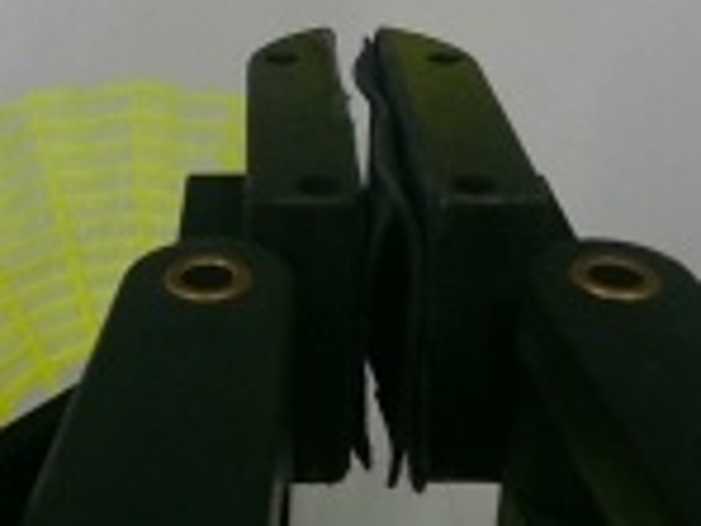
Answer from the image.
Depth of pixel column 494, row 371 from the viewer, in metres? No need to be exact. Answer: 0.09 m
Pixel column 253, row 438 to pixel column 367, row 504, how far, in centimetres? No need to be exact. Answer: 11 cm
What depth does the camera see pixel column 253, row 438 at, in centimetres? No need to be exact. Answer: 6 cm
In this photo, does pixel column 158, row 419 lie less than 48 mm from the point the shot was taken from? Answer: No
